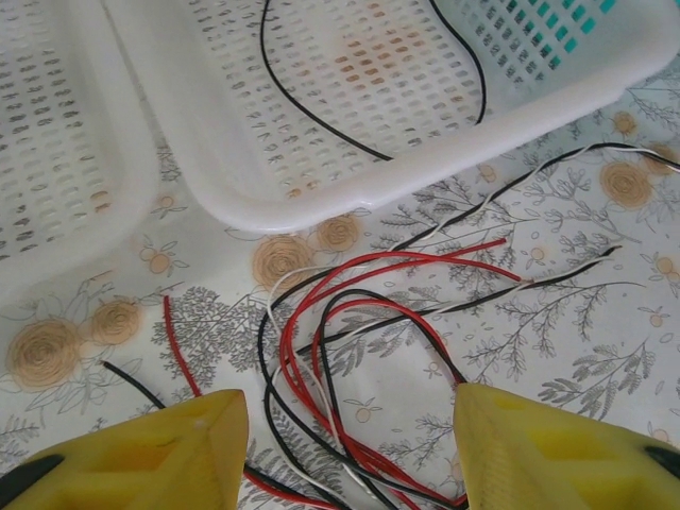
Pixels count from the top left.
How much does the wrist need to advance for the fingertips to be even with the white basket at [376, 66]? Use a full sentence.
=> In the gripper's forward direction, the gap from the tips to the white basket at [376, 66] measures 0.277 metres.
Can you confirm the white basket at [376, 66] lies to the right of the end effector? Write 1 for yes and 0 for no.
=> 1
